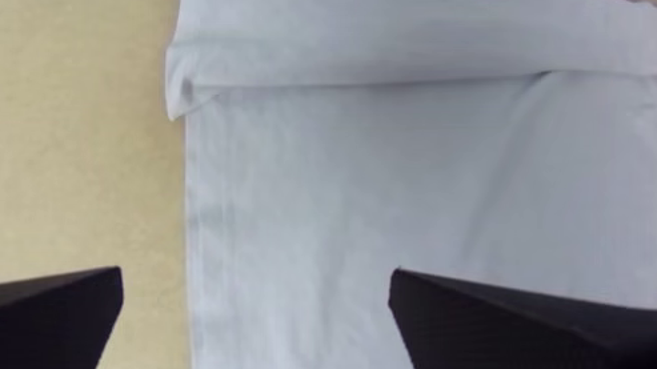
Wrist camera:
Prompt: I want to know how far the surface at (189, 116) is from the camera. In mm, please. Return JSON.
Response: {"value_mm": 256}

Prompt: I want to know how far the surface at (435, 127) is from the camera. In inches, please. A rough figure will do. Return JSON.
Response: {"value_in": 12}

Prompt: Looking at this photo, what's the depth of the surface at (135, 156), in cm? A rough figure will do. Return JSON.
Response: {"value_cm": 24}

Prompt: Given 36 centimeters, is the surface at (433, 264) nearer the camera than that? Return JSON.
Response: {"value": true}

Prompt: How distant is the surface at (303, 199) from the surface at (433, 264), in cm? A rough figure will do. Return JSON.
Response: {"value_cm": 9}

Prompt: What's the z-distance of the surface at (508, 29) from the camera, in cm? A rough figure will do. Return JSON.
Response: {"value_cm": 34}

